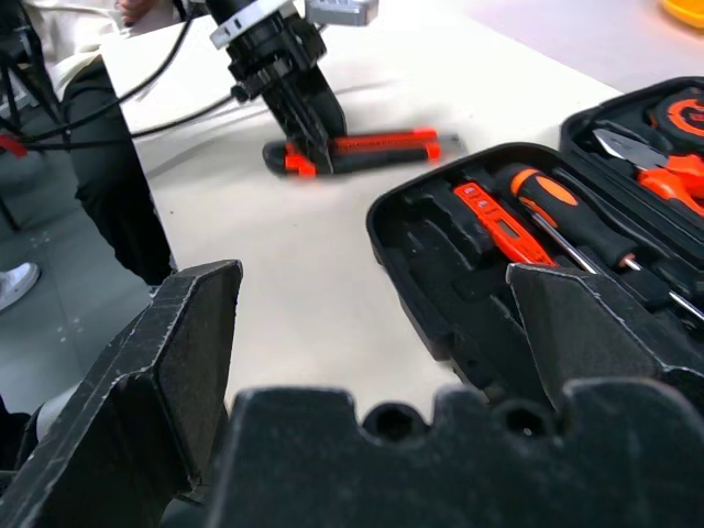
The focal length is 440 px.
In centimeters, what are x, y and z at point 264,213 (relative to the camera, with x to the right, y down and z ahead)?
(-5.6, -3.1, 30.8)

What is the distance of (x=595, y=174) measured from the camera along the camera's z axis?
25.9cm

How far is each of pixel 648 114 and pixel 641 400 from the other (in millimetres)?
324

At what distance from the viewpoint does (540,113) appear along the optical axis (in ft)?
1.133

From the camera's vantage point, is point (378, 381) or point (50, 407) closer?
point (378, 381)

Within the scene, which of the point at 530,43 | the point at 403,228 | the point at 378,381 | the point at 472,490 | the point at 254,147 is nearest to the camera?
the point at 472,490

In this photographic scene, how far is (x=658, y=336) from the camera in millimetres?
62

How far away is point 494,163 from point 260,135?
7.65 inches

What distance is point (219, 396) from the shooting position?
82mm

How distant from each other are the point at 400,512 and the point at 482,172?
0.266 meters

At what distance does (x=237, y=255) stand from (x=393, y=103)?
0.197 m

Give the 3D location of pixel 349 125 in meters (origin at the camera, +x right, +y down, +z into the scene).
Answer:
(0.004, -0.110, 0.365)

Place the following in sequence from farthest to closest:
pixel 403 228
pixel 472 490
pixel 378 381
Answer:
pixel 403 228
pixel 378 381
pixel 472 490

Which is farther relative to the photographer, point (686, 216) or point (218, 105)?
point (218, 105)

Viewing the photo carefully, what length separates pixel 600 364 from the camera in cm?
7.0

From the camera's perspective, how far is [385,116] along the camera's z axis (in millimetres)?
369

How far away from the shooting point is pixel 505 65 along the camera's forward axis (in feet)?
1.323

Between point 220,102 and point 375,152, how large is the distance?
189 mm

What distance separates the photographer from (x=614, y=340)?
0.067 m

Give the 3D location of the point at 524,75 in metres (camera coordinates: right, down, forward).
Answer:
(0.159, -0.162, 0.386)

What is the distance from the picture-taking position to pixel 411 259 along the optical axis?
0.831ft

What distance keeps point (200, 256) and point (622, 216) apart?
25.4 centimetres

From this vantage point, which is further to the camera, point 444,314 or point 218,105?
point 218,105
